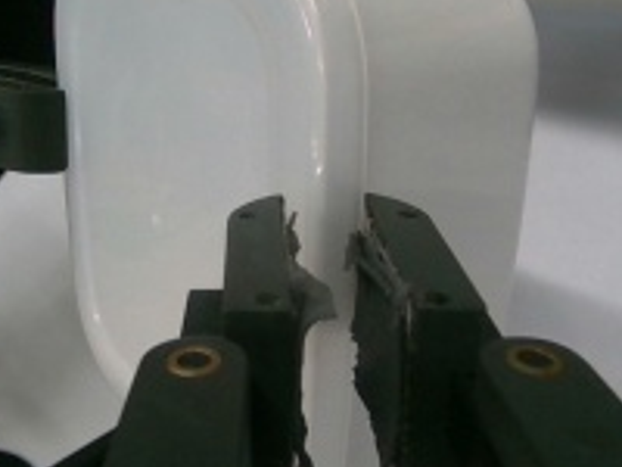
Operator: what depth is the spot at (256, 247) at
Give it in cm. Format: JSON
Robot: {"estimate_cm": 9}
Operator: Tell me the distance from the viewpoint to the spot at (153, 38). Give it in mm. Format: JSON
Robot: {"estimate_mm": 148}
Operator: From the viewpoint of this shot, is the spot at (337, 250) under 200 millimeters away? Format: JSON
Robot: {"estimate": true}
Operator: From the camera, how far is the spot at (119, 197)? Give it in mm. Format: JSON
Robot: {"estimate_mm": 175}
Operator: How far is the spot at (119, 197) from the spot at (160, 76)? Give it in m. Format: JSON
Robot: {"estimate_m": 0.04}
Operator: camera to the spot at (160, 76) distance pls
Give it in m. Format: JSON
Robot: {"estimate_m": 0.15}
